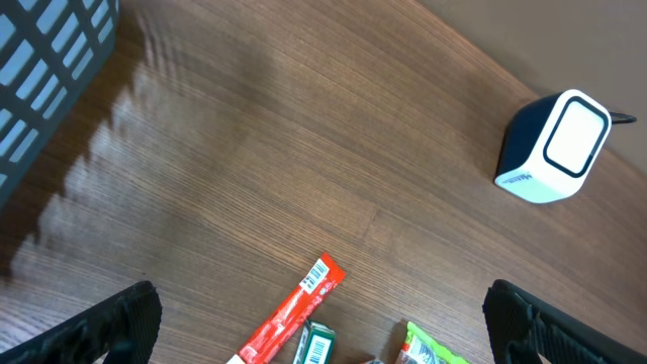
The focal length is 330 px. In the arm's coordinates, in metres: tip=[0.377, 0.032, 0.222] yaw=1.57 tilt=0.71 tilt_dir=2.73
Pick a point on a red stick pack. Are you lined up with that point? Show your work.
Red stick pack: at (299, 307)
Spot straight below the gripper: (242, 260)
Gap right in the picture ~ 0.056 m
Gap up in the picture ~ -0.045 m
Picture right, in the arm's axes = (cos(yaw), sin(yaw)) = (cos(1.57), sin(1.57)) = (0.001, 1.000)
Picture up, in the arm's axes = (-sin(yaw), cos(yaw)) = (-1.000, 0.001)
Move = gap right * picture right + gap up * picture up = 0.056 * (0.001, 1.000) + (-0.045) * (-1.000, 0.001) = (0.045, 0.056) m
Target = tip + move = (0.377, 0.032) + (0.045, 0.056) = (0.422, 0.088) m
Length of the move = sqrt(0.045**2 + 0.056**2) = 0.072 m
Lined up (within 0.02 m)? 0.072 >= 0.02, so no
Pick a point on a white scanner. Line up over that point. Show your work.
White scanner: at (556, 149)
Spot straight below the gripper: (242, 260)
Gap right in the picture ~ 0.345 m
Gap up in the picture ~ 0.128 m
Picture right, in the arm's axes = (cos(yaw), sin(yaw)) = (cos(1.57), sin(1.57)) = (0.001, 1.000)
Picture up, in the arm's axes = (-sin(yaw), cos(yaw)) = (-1.000, 0.001)
Move = gap right * picture right + gap up * picture up = 0.345 * (0.001, 1.000) + 0.128 * (-1.000, 0.001) = (-0.128, 0.345) m
Target = tip + move = (0.377, 0.032) + (-0.128, 0.345) = (0.249, 0.377) m
Length of the move = sqrt((-0.128)**2 + 0.345**2) = 0.368 m
Lined up to begin with (within 0.02 m)? 0.368 >= 0.02, so no
